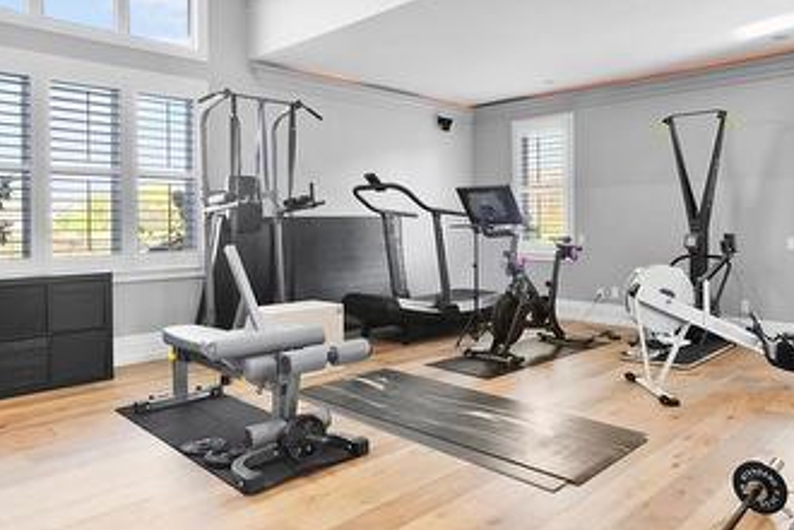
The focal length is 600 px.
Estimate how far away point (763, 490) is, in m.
2.455
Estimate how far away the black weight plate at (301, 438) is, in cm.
304.3
